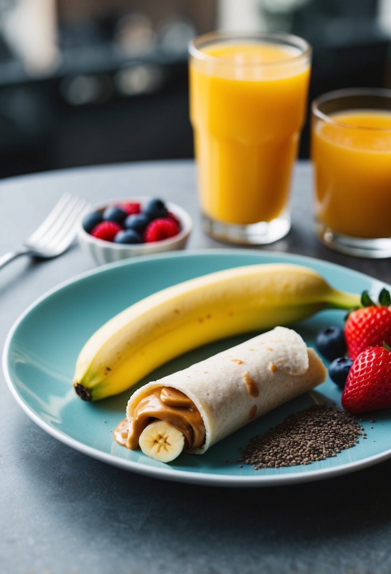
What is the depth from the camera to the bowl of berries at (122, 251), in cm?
70.9
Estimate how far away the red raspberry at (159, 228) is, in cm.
70.9
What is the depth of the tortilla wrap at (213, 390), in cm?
56.6
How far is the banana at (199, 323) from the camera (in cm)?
62.3
